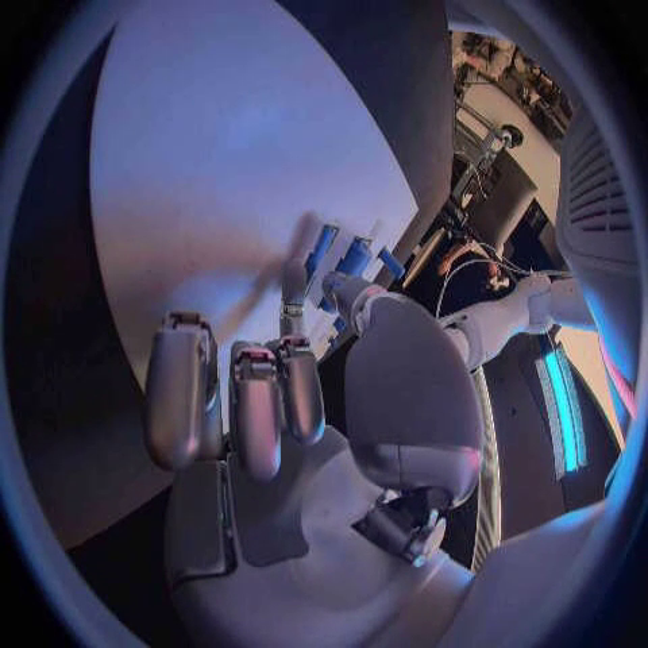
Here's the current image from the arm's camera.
Q: distance from pixel (228,303) to pixel (319,138)? Report lengths in cm. Digits only.
A: 9.4
Q: distance from pixel (286,180) to pixel (207,267)? Report lengths in cm. Digits only.
A: 5.5
Q: distance from pixel (288,178) to pixel (413,189)? Report lengths in cm. Digits only.
A: 21.6
